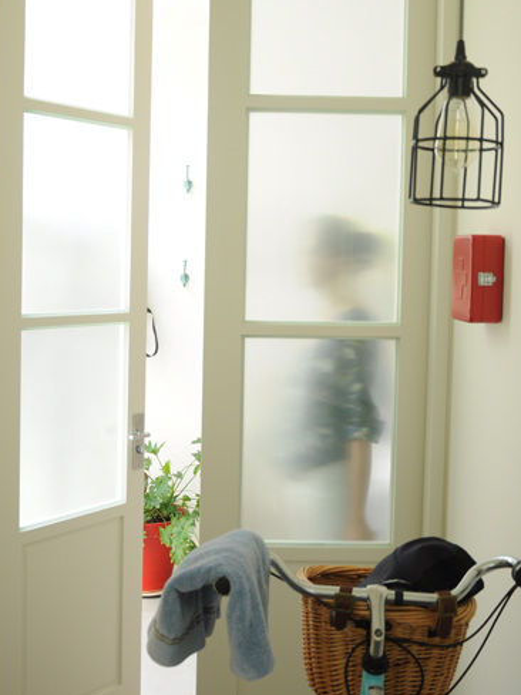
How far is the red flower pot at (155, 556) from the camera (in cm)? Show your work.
Opposite edges: (158, 522), (157, 597)
Physical size ≈ 33.4 cm
Size in pixels = √((158 - 157)² + (597 - 522)²) = 75 px
Focal length ≈ 930 px
Distance from the camera = focal length × physical size / size in pixels = 930 × 33.4 / 75 = 414.2 cm
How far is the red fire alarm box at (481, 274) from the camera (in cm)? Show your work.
Opposite edges: (479, 234), (477, 324)
Physical size ≈ 19.3 cm
Size in pixels = √((479 - 477)² + (324 - 234)²) = 90 px
Distance from the camera = focal length × physical size / size in pixels = 930 × 19.3 / 90 = 199.4 cm
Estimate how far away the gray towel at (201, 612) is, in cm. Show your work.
Opposite edges: (245, 530), (246, 681)
Physical size ≈ 25.3 cm
Size in pixels = √((246 - 245)² + (681 - 530)²) = 151 px
Distance from the camera = focal length × physical size / size in pixels = 930 × 25.3 / 151 = 155.8 cm
